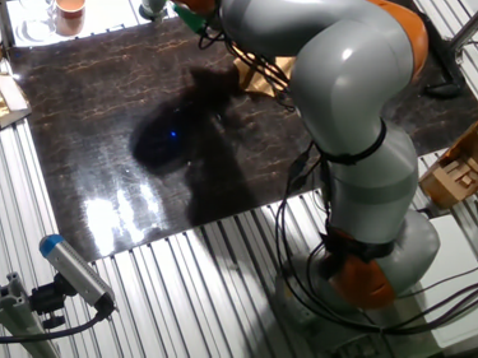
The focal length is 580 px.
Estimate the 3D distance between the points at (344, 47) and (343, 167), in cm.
19.7
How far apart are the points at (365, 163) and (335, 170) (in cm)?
6.1
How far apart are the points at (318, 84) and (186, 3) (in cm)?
37.0
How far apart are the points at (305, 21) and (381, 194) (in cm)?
28.8
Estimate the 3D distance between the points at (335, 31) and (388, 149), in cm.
19.0
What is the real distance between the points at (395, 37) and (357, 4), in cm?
9.2
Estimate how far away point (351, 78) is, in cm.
76.5
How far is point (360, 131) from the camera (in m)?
0.81
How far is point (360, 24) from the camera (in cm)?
80.1
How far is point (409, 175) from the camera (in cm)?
87.8
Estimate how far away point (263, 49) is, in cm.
92.7
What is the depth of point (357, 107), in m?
0.78
